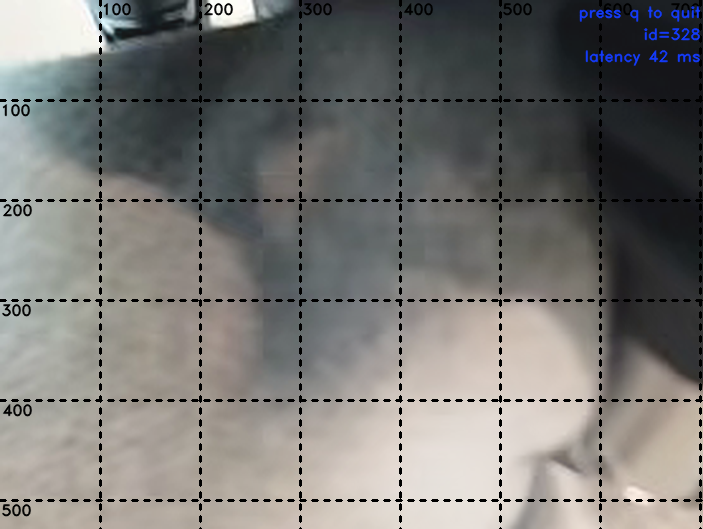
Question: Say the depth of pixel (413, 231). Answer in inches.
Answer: 3.2 in

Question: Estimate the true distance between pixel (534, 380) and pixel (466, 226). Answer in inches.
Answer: 0.7 in

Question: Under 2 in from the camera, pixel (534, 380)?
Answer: No

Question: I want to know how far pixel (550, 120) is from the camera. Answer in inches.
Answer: 3.0 in

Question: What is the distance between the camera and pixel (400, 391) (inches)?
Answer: 3.2 in

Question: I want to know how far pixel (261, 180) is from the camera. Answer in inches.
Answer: 3.4 in

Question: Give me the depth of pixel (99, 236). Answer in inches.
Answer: 3.5 in

